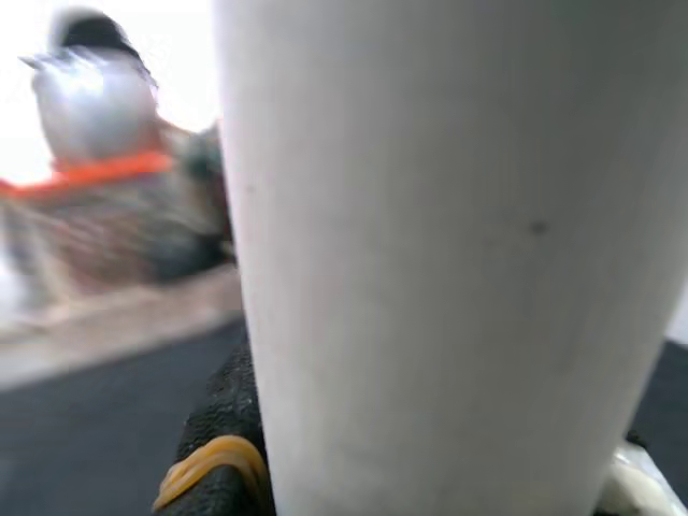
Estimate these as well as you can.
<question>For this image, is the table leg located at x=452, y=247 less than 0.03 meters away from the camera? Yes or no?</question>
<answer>no</answer>
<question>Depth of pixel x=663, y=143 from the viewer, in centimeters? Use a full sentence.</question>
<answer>Along the camera's viewing axis, pixel x=663, y=143 is 4.1 centimeters out.</answer>
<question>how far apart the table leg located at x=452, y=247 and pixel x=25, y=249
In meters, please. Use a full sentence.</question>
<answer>The real-world distance between the table leg located at x=452, y=247 and pixel x=25, y=249 is approximately 1.111 meters.</answer>
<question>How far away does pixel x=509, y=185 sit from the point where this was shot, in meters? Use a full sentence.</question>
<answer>The distance between the lens and pixel x=509, y=185 is 0.041 meters.</answer>
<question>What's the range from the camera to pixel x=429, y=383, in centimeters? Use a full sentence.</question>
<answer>Measured from the camera, pixel x=429, y=383 is 5.0 centimeters away.</answer>
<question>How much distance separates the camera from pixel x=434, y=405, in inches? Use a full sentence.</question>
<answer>The distance between the lens and pixel x=434, y=405 is 2.0 inches.</answer>
